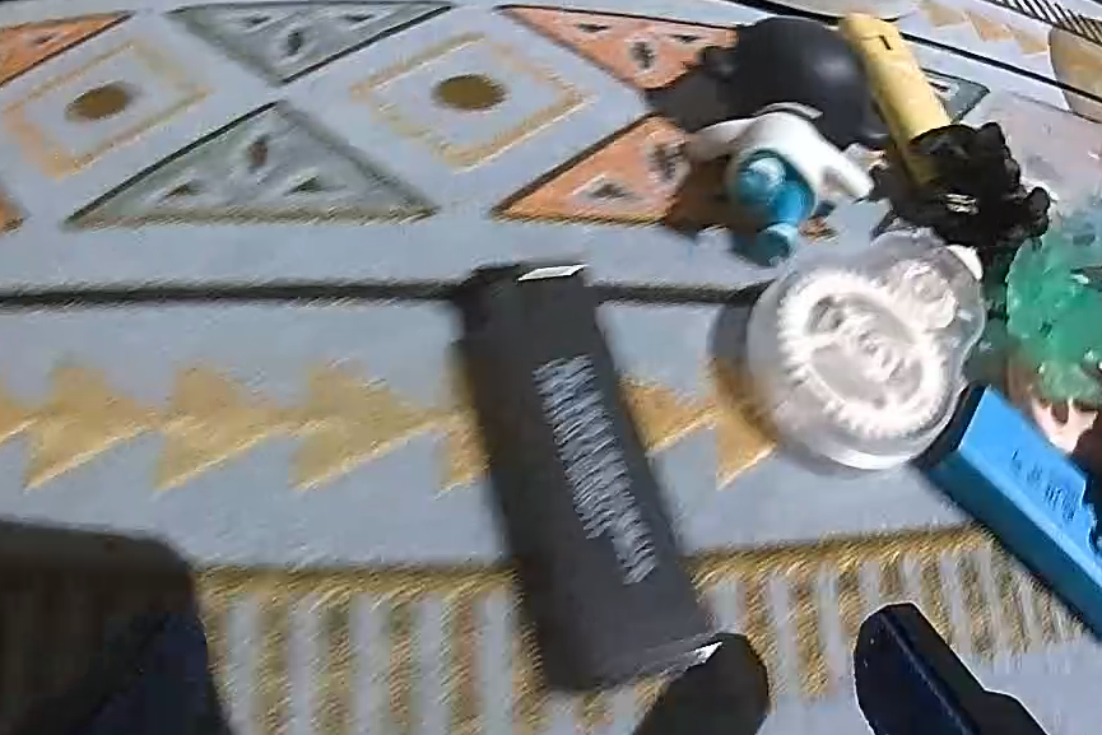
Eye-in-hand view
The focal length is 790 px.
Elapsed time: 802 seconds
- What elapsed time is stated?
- 802 seconds
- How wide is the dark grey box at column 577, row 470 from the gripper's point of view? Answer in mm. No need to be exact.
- Approx. 29 millimeters.
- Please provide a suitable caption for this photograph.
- Assorted objects lie scattered on a patterned surface.
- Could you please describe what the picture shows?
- The picture shows a slightly blurred view of a patterned textile bearing a dark rectangular box, a clear rounded container, a blue box and several other small items, with dark gripper parts along the lower edge.
